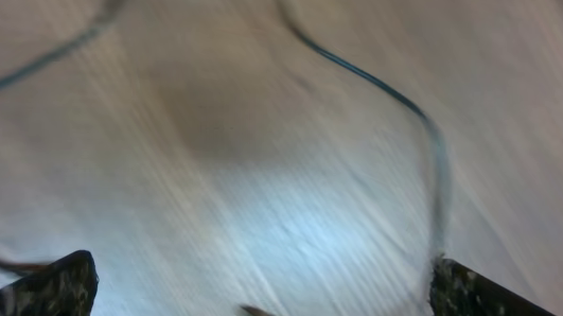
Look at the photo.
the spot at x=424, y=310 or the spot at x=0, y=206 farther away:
The spot at x=424, y=310
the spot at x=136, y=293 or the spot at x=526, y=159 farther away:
The spot at x=526, y=159
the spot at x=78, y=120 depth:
28.3 centimeters
